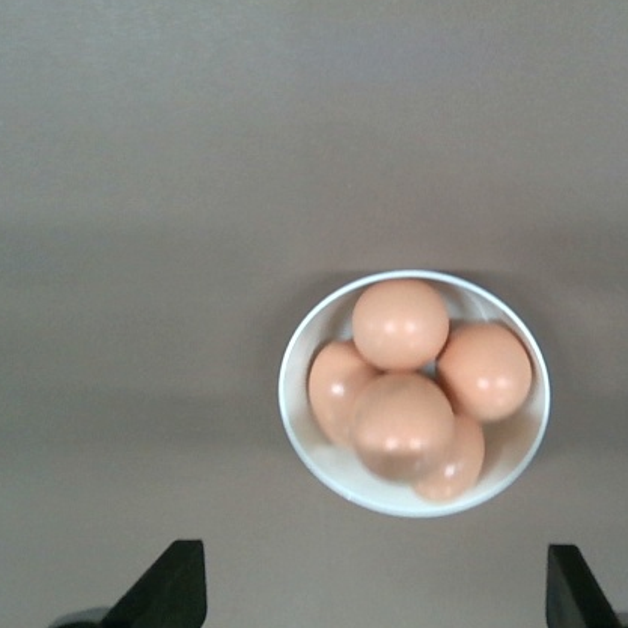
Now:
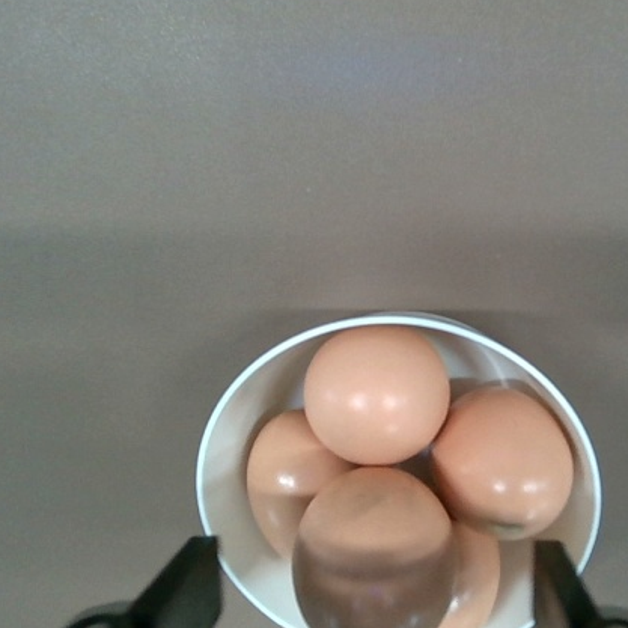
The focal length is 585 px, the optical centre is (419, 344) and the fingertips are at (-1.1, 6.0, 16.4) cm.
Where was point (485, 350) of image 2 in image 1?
[474, 296]
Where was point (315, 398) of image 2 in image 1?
[359, 326]
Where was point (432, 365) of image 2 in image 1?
[438, 305]
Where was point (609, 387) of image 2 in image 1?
[561, 326]
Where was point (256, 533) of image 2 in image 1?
[315, 427]
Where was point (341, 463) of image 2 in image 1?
[376, 371]
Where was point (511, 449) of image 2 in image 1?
[490, 360]
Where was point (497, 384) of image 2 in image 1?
[481, 321]
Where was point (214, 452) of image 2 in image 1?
[290, 367]
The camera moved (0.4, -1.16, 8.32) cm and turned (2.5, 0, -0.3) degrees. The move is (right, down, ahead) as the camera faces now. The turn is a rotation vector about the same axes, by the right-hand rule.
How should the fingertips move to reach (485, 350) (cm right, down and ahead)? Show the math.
Same point in image 1: (474, 296)
Lens distortion: small
Without the rotation = (474, 296) rotated by (-2.5, 0, 0.3) degrees = (474, 322)
Shift in y = 322 − 350 = -28 px
Pixels from centre = 322 − 344 = -22 px
Depth = (focal length × move down − pixels from centre × move ahead) / shift = (585 × (-1.16) − (-22) × 8.32) / (-28) = (-678.6 − (-183.04)) / (-28) = -495.56 / (-28) = 17.7 cm
Right of the camera = (x − centre x) × depth / focal length = (485 − 419) × 17.7 / 585 = 2.0 cm
Down from the camera = (y − centre y) × depth / focal length = (350 − 344) × 17.7 / 585 = 0.2 cm
Offset = (right, down, depth) − fingertips = (2.0, 0.2, 17.7) − (-1.1, 6.0, 16.4) = (3.1, -5.8, 1.3) cm
Would closing now pinch that exact spot? no
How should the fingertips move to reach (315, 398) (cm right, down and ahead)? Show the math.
Same point in image 1: (359, 326)
Lens distortion: small
Without the rotation = (359, 326) rotated by (-2.5, 0, 0.3) degrees = (359, 351)
Shift in y = 351 − 398 = -47 px
Pixels from centre = 351 − 344 = 7 px
Depth = (focal length × move down − pixels from centre × move ahead) / shift = (585 × (-1.16) − 7 × 8.32) / (-47) = (-678.6 − 58.24) / (-47) = -736.84 / (-47) = 15.7 cm
Right of the camera = (x − centre x) × depth / focal length = (315 − 419) × 15.7 / 585 = -2.8 cm
Down from the camera = (y − centre y) × depth / focal length = (398 − 344) × 15.7 / 585 = 1.4 cm
Offset = (right, down, depth) − fingertips = (-2.8, 1.4, 15.7) − (-1.1, 6.0, 16.4) = (-1.7, -4.6, -0.7) cm
Would closing now pinch that exact spot? no
